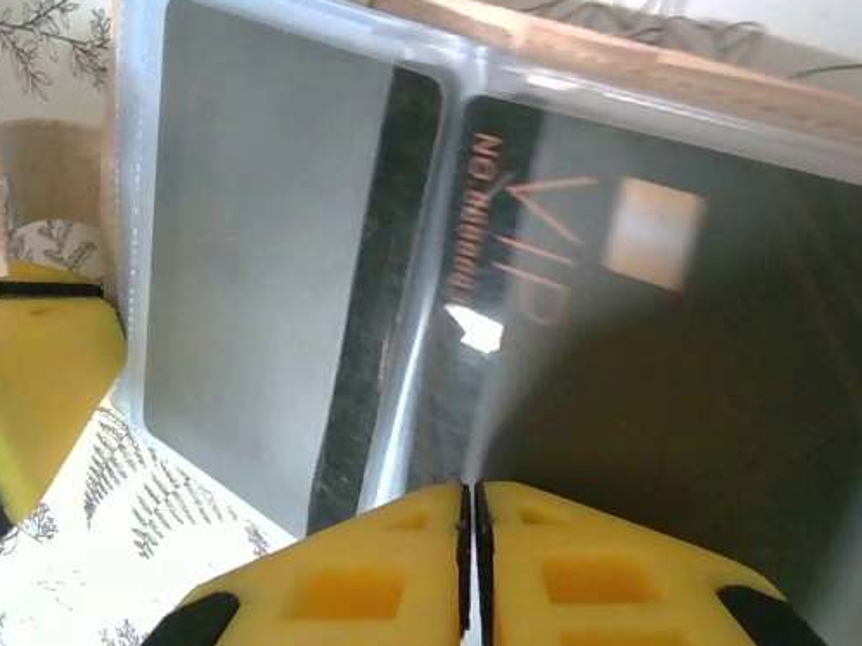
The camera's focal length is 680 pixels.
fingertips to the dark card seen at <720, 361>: 4.0 centimetres
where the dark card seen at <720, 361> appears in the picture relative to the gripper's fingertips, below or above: above
